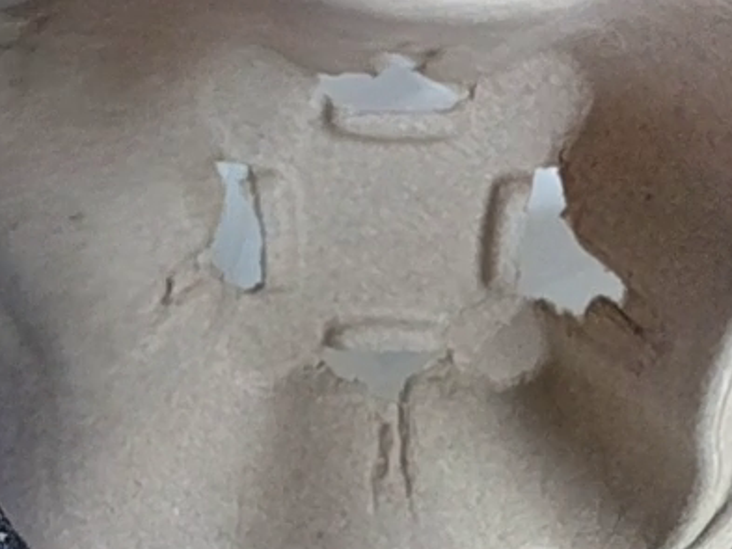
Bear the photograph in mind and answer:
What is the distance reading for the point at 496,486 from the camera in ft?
0.302

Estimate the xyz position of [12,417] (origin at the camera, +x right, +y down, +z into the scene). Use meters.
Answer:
(-0.043, 0.017, 0.068)

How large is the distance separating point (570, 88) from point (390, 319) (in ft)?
0.150

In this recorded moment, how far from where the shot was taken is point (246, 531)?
8.8 cm

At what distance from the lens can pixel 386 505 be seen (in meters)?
0.089

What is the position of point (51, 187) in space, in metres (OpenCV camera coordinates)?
(-0.036, -0.010, 0.066)

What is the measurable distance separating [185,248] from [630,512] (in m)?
0.076

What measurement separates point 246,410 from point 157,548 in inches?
1.08

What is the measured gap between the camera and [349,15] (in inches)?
2.22

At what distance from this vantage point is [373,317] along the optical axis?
0.102 m

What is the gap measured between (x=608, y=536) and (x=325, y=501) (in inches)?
1.68

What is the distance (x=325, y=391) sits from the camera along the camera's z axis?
10.5cm

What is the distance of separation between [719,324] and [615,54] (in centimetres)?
3.3

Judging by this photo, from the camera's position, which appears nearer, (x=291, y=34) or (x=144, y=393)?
(x=291, y=34)

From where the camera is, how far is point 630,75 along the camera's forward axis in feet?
0.224

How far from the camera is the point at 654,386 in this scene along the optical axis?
79 mm

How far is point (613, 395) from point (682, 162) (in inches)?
1.44

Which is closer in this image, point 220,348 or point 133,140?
point 133,140

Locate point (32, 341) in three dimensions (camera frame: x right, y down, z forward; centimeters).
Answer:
(-4.0, 0.8, 6.9)

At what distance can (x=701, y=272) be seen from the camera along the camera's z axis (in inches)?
2.71
